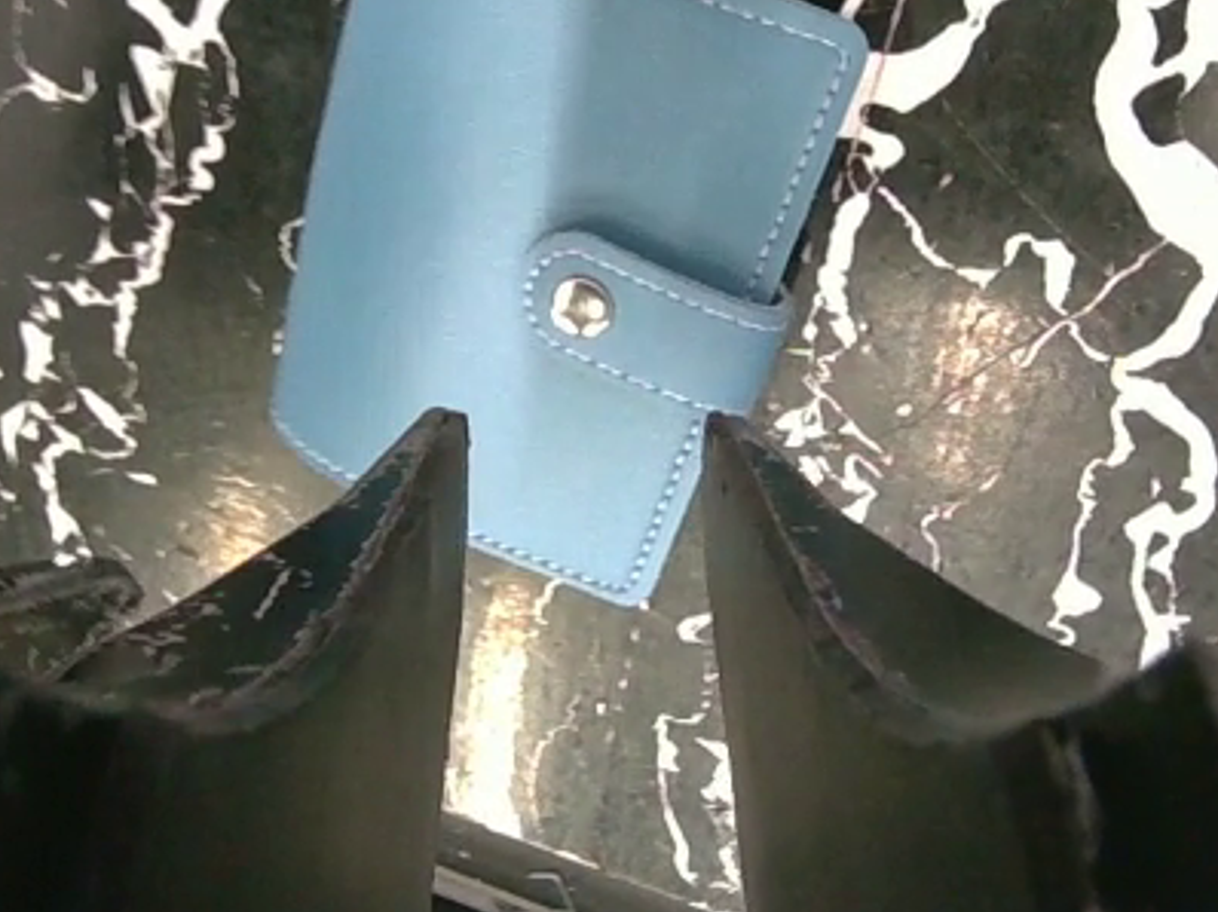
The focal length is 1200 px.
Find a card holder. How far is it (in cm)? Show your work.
Location: (579, 127)
Edges: (312, 171), (787, 303)
Apparent size = sqrt((787 - 312)^2 + (303 - 171)^2) = 493 px
True size ≈ 7.9 cm
Distance = focal length * true size / apparent size = 1200 * 7.9 / 493 = 19.2 cm
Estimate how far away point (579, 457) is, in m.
0.20
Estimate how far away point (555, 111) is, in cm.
17.7
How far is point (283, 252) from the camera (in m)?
0.23
